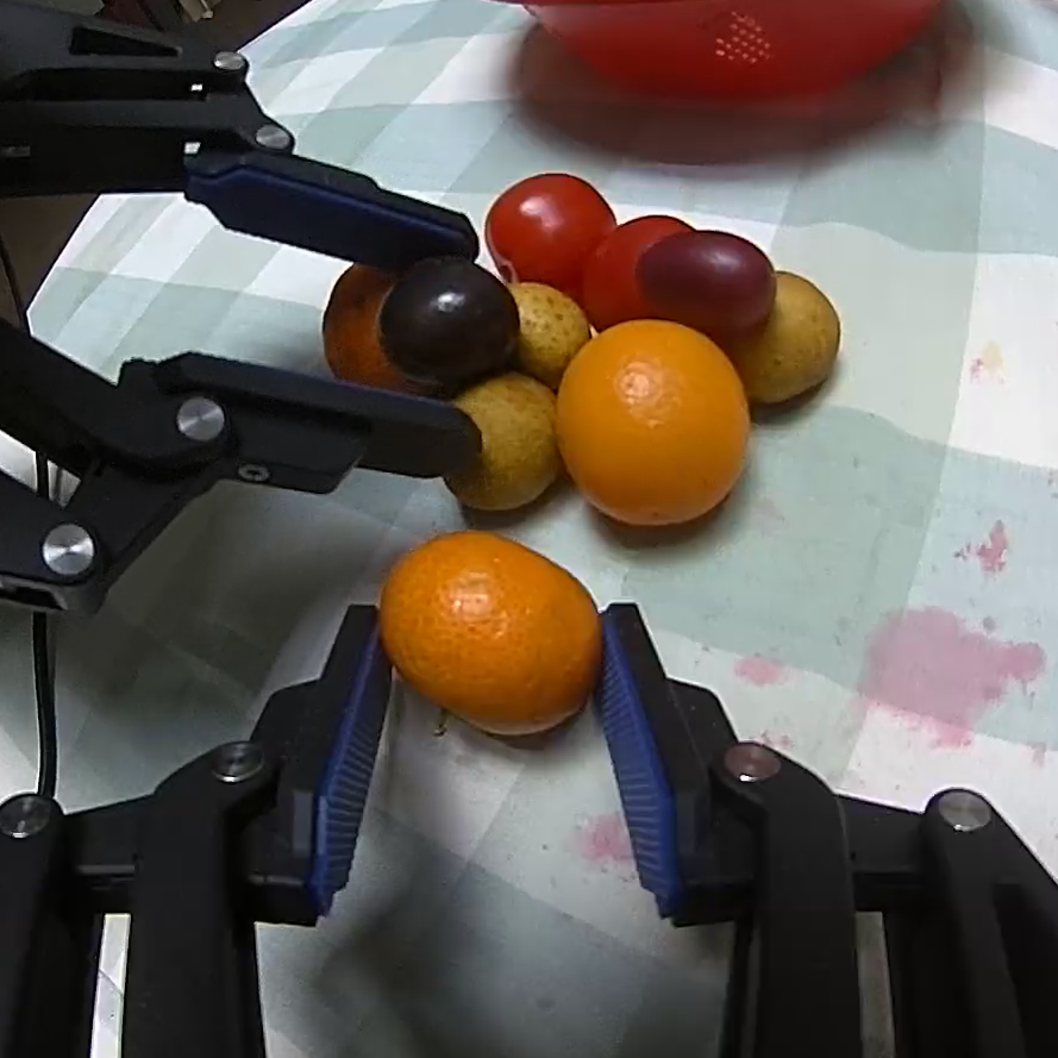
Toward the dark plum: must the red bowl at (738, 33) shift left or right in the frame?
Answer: Left
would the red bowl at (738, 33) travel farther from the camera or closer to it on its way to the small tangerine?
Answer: Closer
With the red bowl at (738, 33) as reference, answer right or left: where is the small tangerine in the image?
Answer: Left
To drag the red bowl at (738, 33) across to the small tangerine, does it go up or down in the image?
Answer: Down
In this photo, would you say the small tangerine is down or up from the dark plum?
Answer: Down
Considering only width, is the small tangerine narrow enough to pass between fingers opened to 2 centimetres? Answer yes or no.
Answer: No
